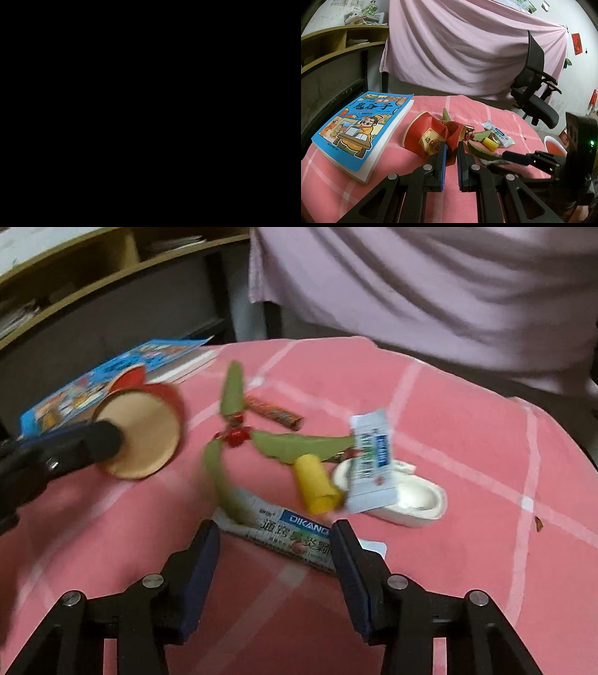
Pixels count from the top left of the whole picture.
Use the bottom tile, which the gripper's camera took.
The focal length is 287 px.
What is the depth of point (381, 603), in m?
0.067
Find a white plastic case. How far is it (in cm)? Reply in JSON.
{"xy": [413, 501], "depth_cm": 12.1}
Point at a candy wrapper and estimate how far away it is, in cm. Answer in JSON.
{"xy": [274, 412], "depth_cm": 17.9}
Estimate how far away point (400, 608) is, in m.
0.062
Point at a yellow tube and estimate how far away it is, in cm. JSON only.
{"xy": [315, 489], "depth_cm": 13.0}
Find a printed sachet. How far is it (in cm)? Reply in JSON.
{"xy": [297, 538], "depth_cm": 11.4}
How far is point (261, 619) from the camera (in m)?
0.098
